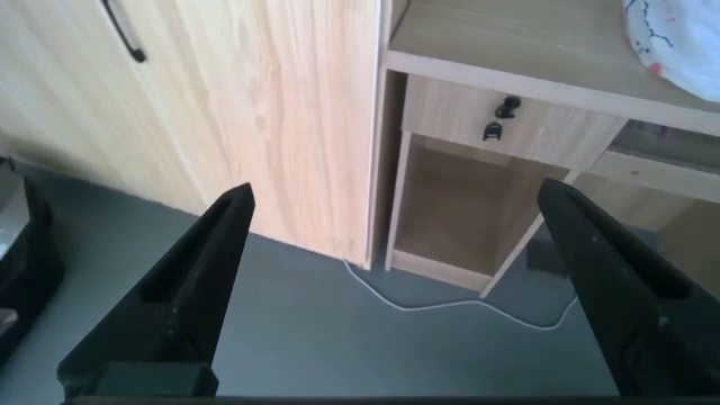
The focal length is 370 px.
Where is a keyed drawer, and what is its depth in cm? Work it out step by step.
Location: (554, 134)
Edges: (405, 103), (606, 145)
Span in the image = sqrt((606 - 405)^2 + (145 - 103)^2) = 205 px
True span: about 27.5 cm
Distance from the camera = focal length * true span / span in the image = 370 * 27.5 / 205 = 49.6 cm
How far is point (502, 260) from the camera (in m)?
0.848
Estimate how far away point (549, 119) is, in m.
0.484
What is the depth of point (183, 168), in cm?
81.2
